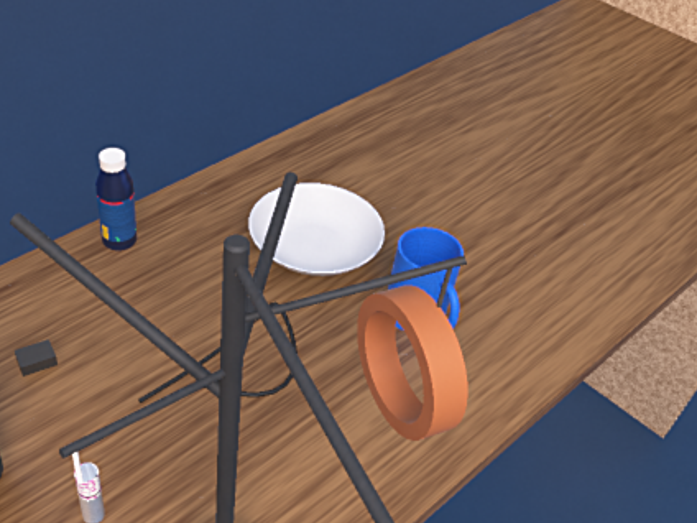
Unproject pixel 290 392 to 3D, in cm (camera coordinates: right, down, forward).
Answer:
(-6.4, 14.4, 91.3)

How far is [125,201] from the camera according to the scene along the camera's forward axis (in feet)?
3.257

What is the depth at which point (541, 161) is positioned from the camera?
4.228ft

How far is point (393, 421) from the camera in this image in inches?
22.48

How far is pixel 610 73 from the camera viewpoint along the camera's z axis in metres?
1.507

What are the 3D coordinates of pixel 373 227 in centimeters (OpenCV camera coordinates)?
(3.2, -4.3, 109.2)

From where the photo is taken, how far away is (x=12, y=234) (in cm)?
230.9

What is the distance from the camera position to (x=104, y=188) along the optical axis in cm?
97.5

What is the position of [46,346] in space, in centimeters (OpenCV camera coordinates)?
(-33.3, 9.4, 89.4)

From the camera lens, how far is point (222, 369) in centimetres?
53.4

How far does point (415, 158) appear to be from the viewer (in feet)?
4.127

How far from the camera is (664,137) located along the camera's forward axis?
4.514 feet
